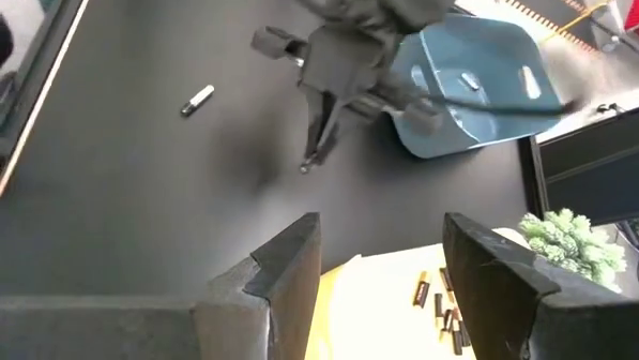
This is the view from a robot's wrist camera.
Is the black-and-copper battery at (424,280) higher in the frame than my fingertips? No.
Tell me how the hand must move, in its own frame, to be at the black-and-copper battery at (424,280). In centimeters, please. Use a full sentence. In the end effector's own frame, reaching the black-and-copper battery at (424,280) takes a move of 9.0 cm right, 23.8 cm down and 27.6 cm forward.
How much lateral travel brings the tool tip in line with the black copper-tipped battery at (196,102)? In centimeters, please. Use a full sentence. The off-center distance of the black copper-tipped battery at (196,102) from the gripper centerline is 18.0 cm left.
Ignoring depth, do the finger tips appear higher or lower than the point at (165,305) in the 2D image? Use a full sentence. In the 2D image, the finger tips appear higher than the point at (165,305).
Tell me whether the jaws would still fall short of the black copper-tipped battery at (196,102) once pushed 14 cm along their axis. yes
